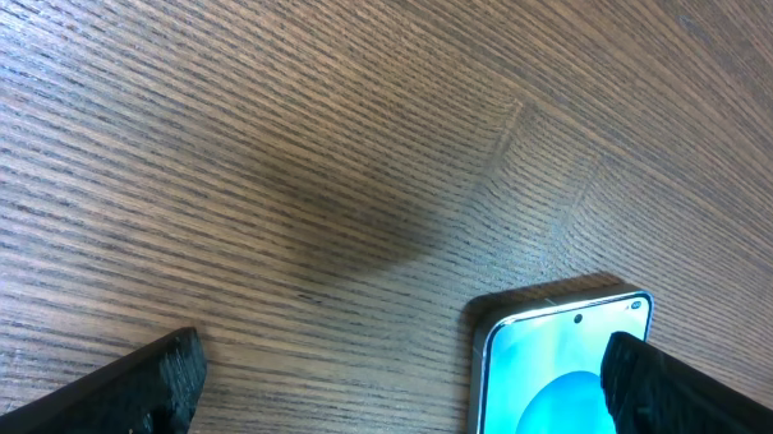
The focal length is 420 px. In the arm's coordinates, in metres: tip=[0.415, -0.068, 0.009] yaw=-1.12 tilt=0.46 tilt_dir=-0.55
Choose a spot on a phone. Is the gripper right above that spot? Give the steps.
Phone: at (541, 340)
Spot straight below the gripper: (375, 310)
Offset right in the picture ~ 0.051 m
Offset up in the picture ~ -0.016 m
Picture right, in the arm's axes = (cos(yaw), sin(yaw)) = (cos(-1.12), sin(-1.12)) = (0.436, -0.900)
Picture up, in the arm's axes = (-sin(yaw), cos(yaw)) = (0.900, 0.436)
Move = offset right * picture right + offset up * picture up = 0.051 * (0.436, -0.900) + (-0.016) * (0.900, 0.436) = (0.008, -0.053) m
Target = tip + move = (0.415, -0.068) + (0.008, -0.053) = (0.423, -0.121) m
Length of the move = sqrt(0.008**2 + (-0.053)**2) = 0.054 m
Lined up (within 0.02 m)? 0.054 >= 0.02, so no
